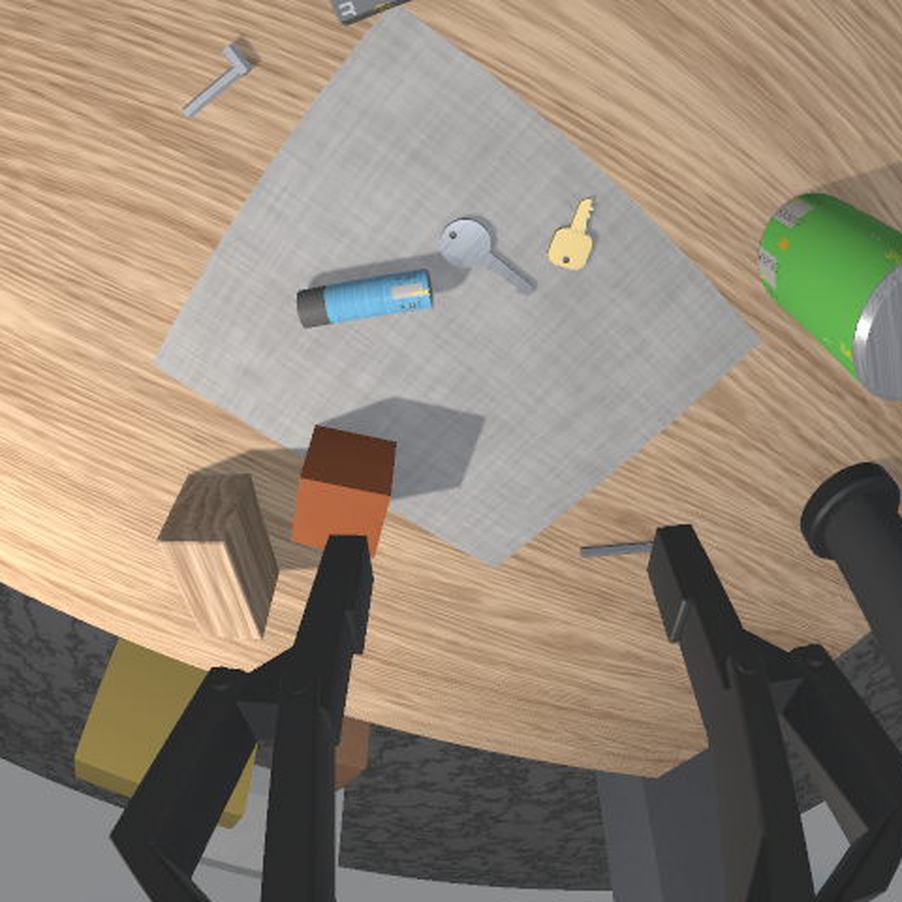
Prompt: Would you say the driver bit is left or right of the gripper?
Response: right

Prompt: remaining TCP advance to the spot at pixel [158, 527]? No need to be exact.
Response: 22 cm

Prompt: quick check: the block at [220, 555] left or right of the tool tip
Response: left

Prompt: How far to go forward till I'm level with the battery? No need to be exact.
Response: 19 cm

